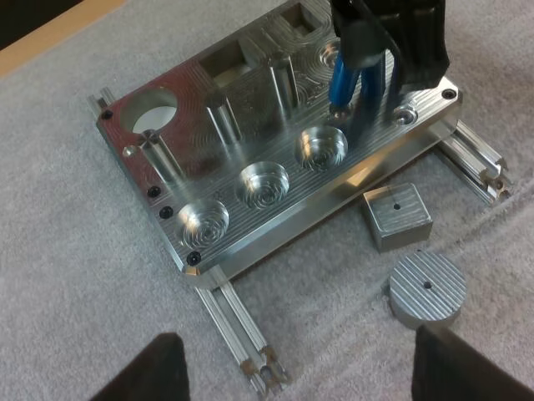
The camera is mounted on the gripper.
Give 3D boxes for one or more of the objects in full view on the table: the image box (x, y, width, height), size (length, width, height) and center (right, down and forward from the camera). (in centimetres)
- aluminum extrusion rail: [196, 282, 94, 116], [8.6, 2.5, 2.4], [-1.7, 9.7, 36.5] cm
- square metal block: [364, 184, 69, 68], [4.2, 4.1, 3.0], [9.7, 1.5, 38.4] cm

